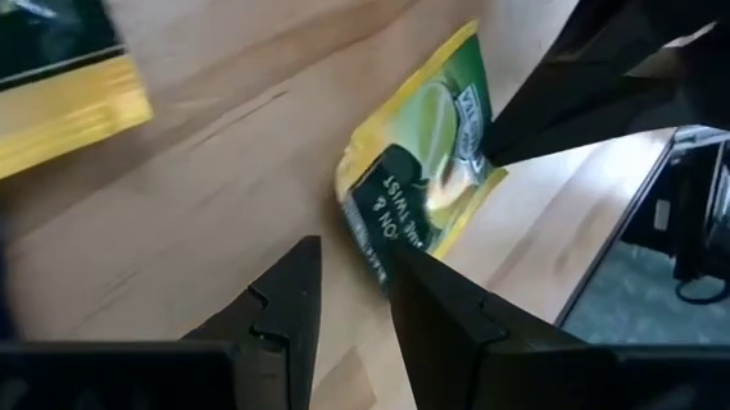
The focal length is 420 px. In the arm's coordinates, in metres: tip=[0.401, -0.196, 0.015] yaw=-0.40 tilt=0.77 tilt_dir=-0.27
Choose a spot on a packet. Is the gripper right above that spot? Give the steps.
Packet: at (417, 177)
Going straight down, the gripper lands at: (336, 249)
Error right in the image ≈ 0.029 m
Error up in the image ≈ 0.017 m
Image right, in the arm's axes = (cos(yaw), sin(yaw)) = (cos(-0.40), sin(-0.40)) = (0.921, -0.389)
Image up, in the arm's axes = (-sin(yaw), cos(yaw)) = (0.389, 0.921)
Move = error right × image right + error up × image up = 0.029 × (0.921, -0.389) + 0.017 × (0.389, 0.921) = (0.033, 0.004) m
Goal = tip + move = (0.401, -0.196) + (0.033, 0.004) = (0.434, -0.192) m
Distance to move = √(0.033² + 0.004²) = 0.033 m
Lined up (within 0.02 m)? 0.033 ≥ 0.02, so no
